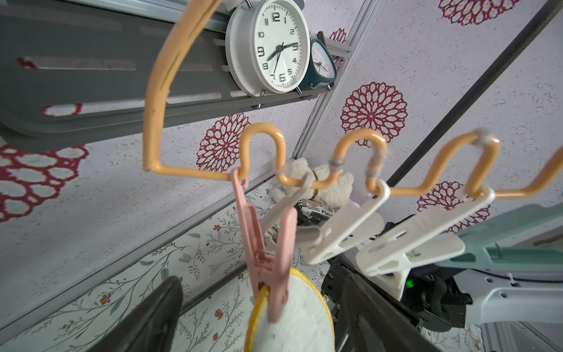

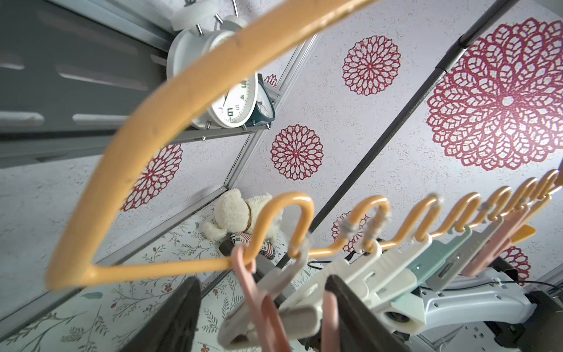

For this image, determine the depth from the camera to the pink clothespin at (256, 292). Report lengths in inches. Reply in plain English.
The distance between the lens and the pink clothespin at (256, 292) is 3 inches.

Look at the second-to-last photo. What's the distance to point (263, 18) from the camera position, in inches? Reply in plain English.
Along the camera's viewing axis, point (263, 18) is 10 inches out.

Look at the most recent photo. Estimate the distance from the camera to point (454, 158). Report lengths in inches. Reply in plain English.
In camera coordinates, point (454, 158) has a depth of 26 inches.

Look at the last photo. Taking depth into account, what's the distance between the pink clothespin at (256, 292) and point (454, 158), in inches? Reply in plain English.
A straight line from the pink clothespin at (256, 292) to point (454, 158) would be 33 inches long.

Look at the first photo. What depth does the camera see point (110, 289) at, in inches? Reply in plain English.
The z-distance from the camera to point (110, 289) is 14 inches.

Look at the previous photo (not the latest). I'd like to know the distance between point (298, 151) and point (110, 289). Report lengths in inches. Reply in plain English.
Going straight from point (298, 151) to point (110, 289) covers 28 inches.

